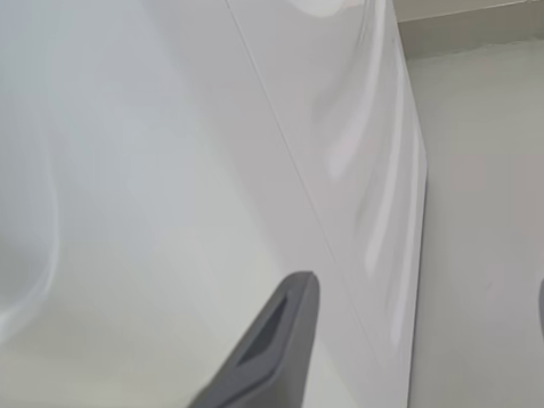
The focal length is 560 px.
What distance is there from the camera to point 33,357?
0.390m

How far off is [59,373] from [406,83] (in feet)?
1.398

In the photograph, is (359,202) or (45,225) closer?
(45,225)

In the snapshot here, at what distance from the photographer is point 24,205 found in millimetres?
317

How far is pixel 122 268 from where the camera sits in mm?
305

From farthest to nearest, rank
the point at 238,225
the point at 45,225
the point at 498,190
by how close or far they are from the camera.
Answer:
1. the point at 498,190
2. the point at 45,225
3. the point at 238,225

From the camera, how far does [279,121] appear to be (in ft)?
0.922

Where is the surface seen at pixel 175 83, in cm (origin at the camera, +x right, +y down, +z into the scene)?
(-3.5, -4.4, 21.7)

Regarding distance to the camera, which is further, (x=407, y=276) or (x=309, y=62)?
(x=407, y=276)

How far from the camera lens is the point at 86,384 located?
1.326ft

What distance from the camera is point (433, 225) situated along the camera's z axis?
0.638m

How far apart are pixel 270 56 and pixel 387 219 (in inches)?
8.93

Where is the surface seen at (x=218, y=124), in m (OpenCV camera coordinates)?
(-0.020, -0.031, 0.231)

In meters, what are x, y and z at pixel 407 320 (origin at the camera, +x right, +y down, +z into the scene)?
(0.123, 0.110, 0.506)

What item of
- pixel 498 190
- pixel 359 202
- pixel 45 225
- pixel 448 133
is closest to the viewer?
pixel 45 225

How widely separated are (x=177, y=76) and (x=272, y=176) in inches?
2.84

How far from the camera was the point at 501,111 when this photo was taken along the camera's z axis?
0.763 m

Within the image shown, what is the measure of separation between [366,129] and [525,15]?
58.1 cm

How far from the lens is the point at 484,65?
866 mm

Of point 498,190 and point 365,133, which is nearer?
point 365,133

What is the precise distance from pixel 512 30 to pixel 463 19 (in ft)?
0.278

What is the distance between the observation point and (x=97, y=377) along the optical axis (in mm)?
394

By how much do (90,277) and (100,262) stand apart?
0.051 feet
